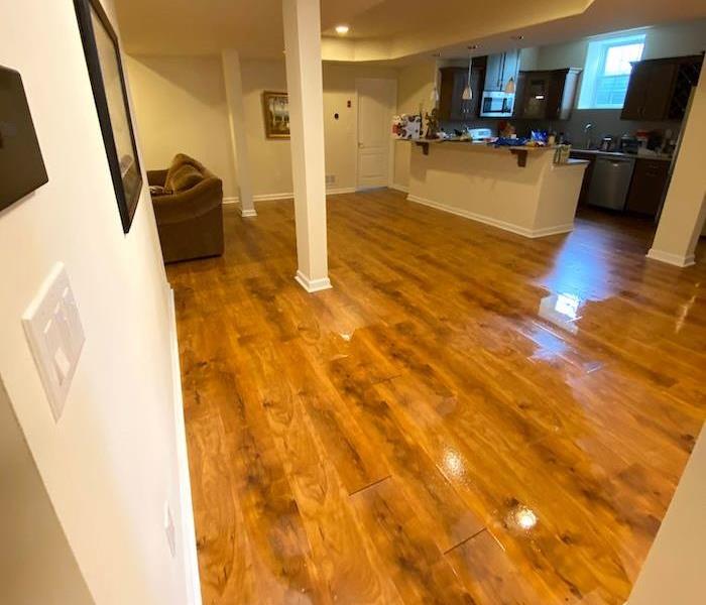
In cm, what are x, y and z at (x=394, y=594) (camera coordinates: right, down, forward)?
(14, 95, 133)

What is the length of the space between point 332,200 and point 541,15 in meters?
4.09

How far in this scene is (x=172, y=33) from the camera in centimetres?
432

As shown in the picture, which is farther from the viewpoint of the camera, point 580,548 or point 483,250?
point 483,250

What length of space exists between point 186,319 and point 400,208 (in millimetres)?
4385

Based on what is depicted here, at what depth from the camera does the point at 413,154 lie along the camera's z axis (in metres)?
6.75

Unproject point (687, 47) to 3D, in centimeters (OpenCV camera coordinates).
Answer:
(461, -351, 562)

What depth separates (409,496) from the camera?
1.66 meters

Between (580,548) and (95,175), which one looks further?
(580,548)

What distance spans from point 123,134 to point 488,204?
4779 mm

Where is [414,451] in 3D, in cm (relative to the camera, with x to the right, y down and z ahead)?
(28, 68, 187)

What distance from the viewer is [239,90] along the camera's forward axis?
5605 millimetres

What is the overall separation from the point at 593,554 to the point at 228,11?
4364mm

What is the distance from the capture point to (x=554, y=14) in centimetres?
389

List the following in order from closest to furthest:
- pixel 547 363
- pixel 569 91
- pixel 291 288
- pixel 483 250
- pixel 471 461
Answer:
pixel 471 461 < pixel 547 363 < pixel 291 288 < pixel 483 250 < pixel 569 91

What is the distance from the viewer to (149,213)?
9.17ft

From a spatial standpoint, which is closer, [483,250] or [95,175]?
[95,175]

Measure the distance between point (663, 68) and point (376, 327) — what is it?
237 inches

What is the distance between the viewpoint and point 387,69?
747 centimetres

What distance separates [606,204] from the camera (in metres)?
6.36

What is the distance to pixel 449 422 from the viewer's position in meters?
2.04

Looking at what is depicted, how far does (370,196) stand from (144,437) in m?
7.06

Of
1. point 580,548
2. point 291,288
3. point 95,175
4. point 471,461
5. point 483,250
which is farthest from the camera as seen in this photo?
point 483,250
